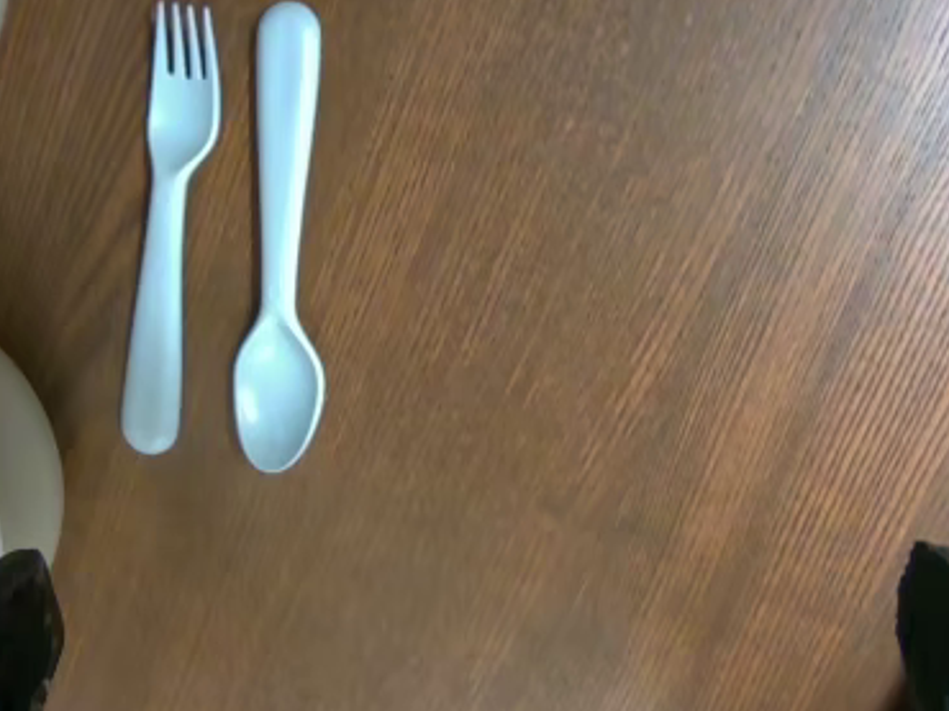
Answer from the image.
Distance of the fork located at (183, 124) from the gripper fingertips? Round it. 23 centimeters.
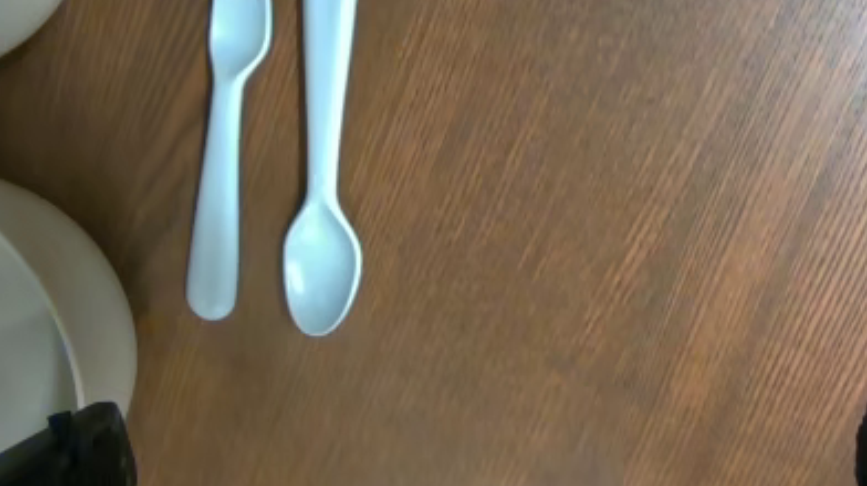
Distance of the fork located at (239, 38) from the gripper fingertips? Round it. 24 centimeters.
